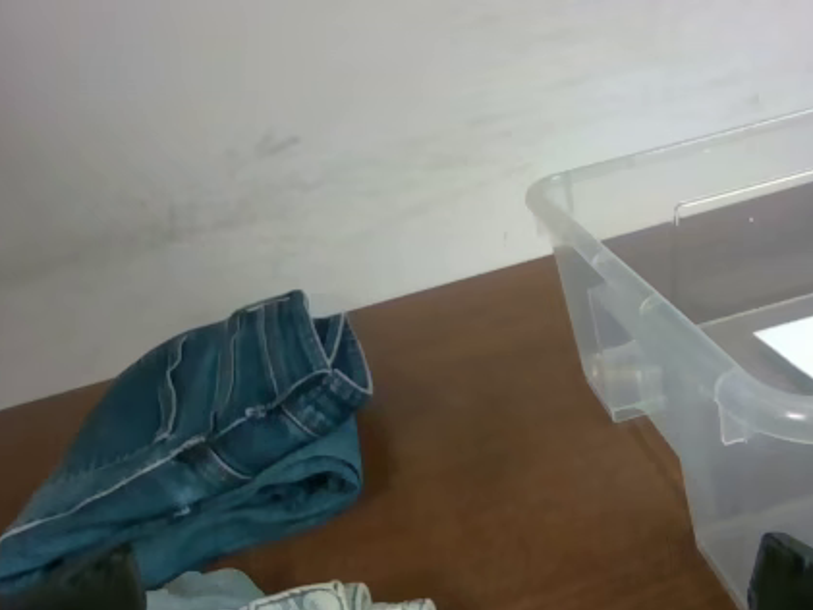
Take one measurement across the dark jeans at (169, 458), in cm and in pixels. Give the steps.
True size ≈ 21.9 cm
Endpoints: (20, 516), (370, 382)
Size in pixels = √((370 − 20)² + (516 − 382)²) = 375 px
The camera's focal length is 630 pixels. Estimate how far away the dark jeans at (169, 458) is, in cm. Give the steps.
Distance from the camera = focal length × true size ÷ size in pixels = 630 × 21.9 ÷ 375 = 36.8 cm
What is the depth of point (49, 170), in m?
0.530
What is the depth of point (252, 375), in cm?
43.4
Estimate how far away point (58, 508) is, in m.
0.362
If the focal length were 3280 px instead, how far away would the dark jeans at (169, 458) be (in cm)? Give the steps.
Distance from the camera = focal length × true size ÷ size in pixels = 3280 × 21.9 ÷ 375 = 191.6 cm
